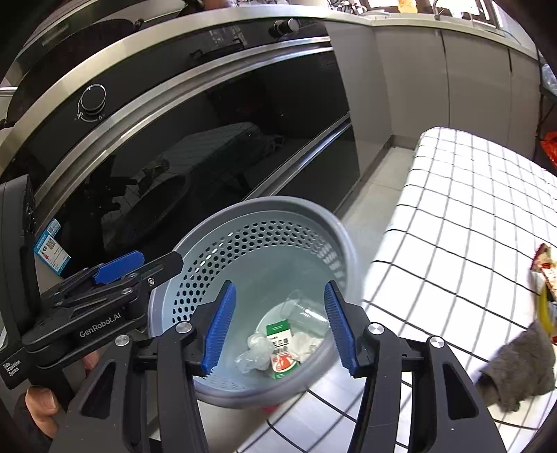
- the point at (205, 313) distance to camera: 3.5 inches
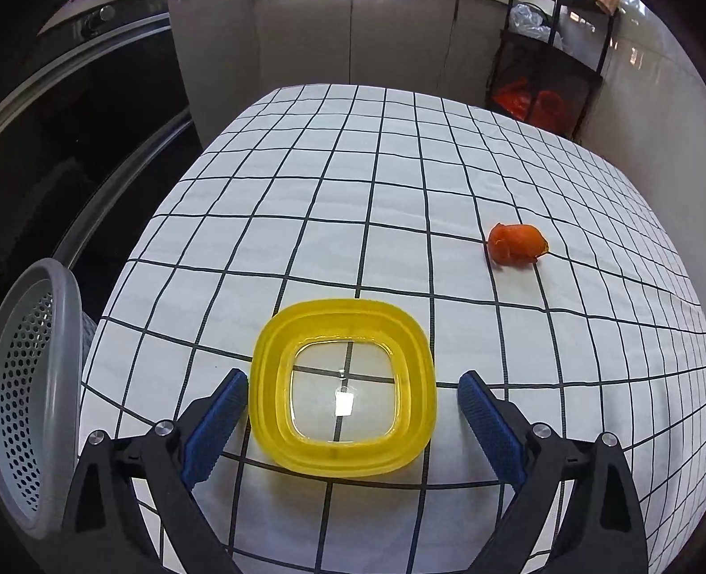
- the point at (343, 365) distance to camera: 4.7 inches
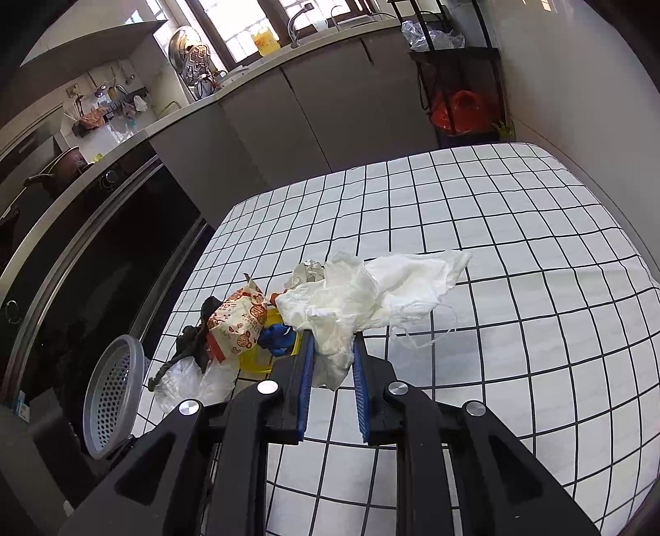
- the point at (263, 82) distance to camera: 32.8 inches
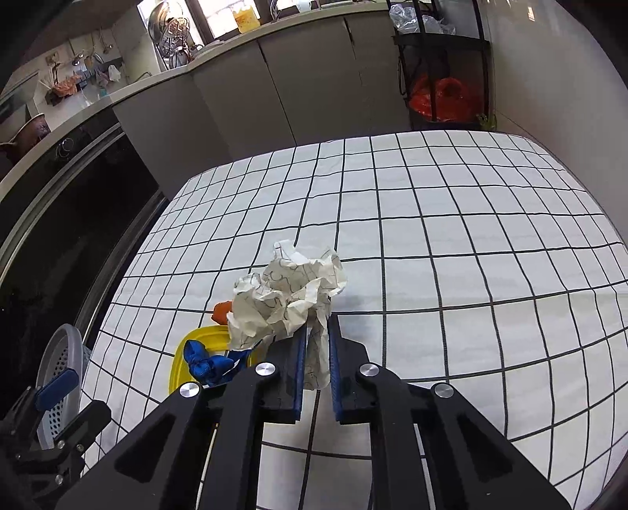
- the point at (221, 337) distance to camera: 6.5 inches
